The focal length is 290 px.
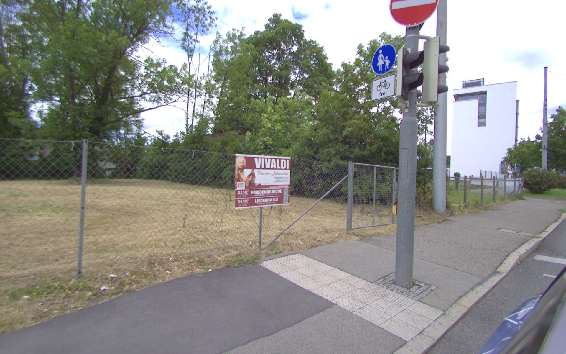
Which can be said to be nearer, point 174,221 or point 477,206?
point 174,221

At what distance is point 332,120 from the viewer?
37.8 ft

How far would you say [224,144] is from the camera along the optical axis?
55.4 ft

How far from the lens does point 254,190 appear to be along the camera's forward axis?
487cm

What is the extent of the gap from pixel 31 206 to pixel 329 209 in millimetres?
8485

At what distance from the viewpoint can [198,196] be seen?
426 inches

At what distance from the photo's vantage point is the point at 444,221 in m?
8.38

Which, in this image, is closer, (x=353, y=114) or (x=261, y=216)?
(x=261, y=216)

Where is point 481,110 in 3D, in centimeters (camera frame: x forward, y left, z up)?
(7563, -5219, 1572)

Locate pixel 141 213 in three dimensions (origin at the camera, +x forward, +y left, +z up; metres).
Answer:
(7.49, 3.52, -0.99)

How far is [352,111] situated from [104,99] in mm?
15223

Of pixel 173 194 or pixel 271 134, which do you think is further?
pixel 271 134

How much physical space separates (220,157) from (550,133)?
98.7ft

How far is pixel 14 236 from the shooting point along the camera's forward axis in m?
5.01

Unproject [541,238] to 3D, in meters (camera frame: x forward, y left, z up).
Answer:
(6.73, -6.03, -1.43)

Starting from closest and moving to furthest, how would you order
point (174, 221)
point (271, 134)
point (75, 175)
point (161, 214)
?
point (174, 221) < point (161, 214) < point (271, 134) < point (75, 175)

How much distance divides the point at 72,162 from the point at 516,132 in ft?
289

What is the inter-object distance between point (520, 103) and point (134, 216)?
296ft

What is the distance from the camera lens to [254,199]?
487 centimetres

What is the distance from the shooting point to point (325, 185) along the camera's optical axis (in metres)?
11.9

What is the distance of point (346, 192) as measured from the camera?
11.1 metres

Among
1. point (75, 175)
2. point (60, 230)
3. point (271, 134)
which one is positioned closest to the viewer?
point (60, 230)

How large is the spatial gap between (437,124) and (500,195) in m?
11.0
